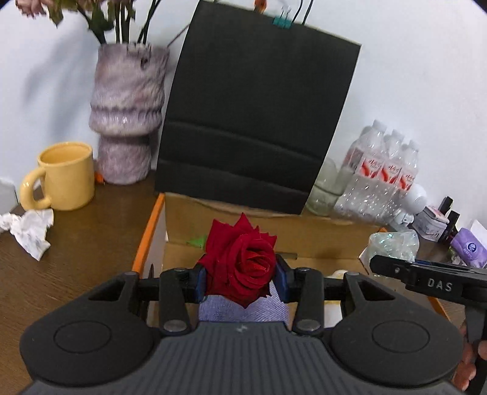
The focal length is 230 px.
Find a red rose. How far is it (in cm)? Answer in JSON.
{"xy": [239, 259], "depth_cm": 12.5}
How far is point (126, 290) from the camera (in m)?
0.08
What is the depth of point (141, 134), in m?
0.32
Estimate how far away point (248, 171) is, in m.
0.35
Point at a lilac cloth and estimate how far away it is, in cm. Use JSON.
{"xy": [217, 307], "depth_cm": 19.3}
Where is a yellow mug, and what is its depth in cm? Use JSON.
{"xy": [64, 172], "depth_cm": 23.7}
